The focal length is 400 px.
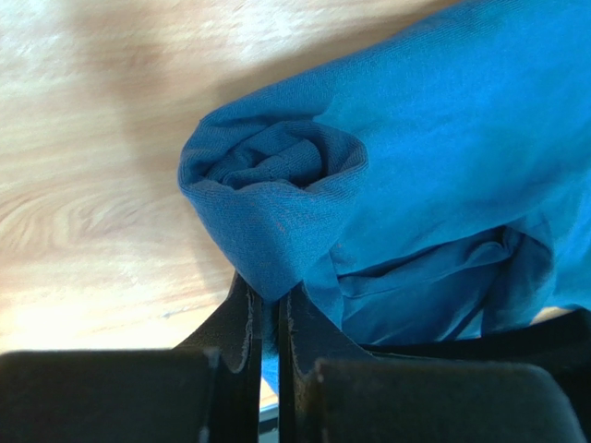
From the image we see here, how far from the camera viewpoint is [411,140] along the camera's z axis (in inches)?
6.17

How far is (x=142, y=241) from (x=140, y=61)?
68mm

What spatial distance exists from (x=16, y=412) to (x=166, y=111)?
0.11 meters

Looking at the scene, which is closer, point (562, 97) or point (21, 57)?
point (21, 57)

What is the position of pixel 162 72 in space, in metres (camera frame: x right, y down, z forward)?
(-0.039, -0.044, 0.115)

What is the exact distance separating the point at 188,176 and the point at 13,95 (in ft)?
0.17

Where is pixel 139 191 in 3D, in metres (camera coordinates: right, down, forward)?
(-0.055, -0.010, 0.137)

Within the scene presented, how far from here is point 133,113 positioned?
0.393ft

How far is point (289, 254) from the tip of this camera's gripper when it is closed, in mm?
33

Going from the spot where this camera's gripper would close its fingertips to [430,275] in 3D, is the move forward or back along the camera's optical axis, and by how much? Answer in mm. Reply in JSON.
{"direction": "forward", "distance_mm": 48}

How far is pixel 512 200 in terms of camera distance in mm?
191

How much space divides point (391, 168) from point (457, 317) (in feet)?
0.35

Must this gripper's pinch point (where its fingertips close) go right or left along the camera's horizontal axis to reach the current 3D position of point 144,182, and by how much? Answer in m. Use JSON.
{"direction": "left", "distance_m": 0.043}

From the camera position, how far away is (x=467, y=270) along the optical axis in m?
0.21

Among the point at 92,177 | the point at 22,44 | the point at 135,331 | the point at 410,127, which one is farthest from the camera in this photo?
the point at 135,331

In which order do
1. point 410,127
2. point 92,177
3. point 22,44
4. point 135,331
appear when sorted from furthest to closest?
point 135,331 > point 410,127 > point 92,177 > point 22,44

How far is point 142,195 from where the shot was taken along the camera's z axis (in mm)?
138

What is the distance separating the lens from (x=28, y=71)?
103mm

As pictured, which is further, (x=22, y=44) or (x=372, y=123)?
(x=372, y=123)

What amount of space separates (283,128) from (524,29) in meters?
0.09

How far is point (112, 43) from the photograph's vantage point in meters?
0.11

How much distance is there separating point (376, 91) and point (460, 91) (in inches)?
1.43

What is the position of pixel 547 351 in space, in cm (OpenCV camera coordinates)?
(10.8, 5.6, 17.5)

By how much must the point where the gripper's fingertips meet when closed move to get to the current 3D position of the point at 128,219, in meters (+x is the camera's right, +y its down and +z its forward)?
(-0.052, -0.021, -0.007)

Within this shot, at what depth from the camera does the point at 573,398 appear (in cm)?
16.2

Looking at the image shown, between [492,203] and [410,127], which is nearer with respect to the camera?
[410,127]

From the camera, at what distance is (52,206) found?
129mm
